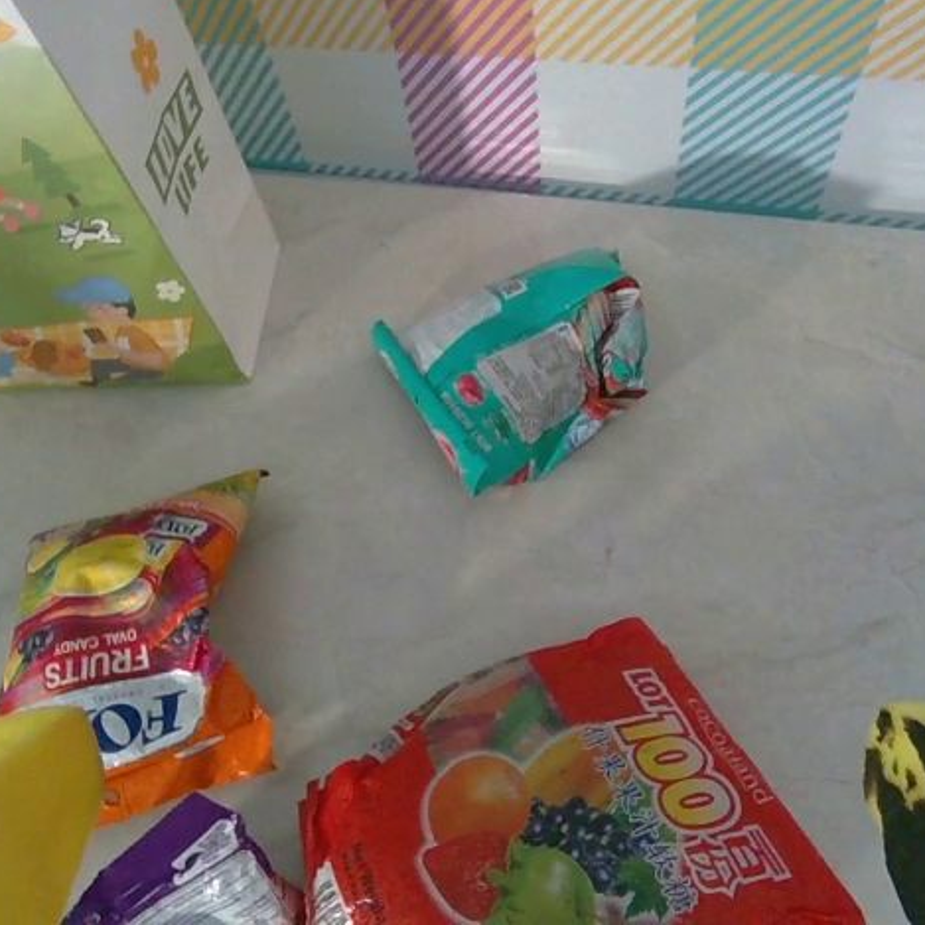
<question>Going to the green packet @ (513,373) after the purple packet @ (194,870), would the gripper head right or left? Answer in JSON.</question>
<answer>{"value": "right"}</answer>
<question>Which way do you tap the purple packet @ (194,870), right or left in this view, to open the gap between it and the red packet @ (567,787)? Answer in JSON.</question>
<answer>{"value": "left"}</answer>
<question>Suppose someone mistakenly exchanged the positions of the orange packet @ (111,638) and the green packet @ (513,373). Would the orange packet @ (111,638) end up on the left or right of the green packet @ (513,373) from this camera's view? Answer in JSON.</question>
<answer>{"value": "right"}</answer>
<question>To centre the orange packet @ (111,638) in the shot, which way should the camera pan, right or left? Answer in JSON.</question>
<answer>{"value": "left"}</answer>
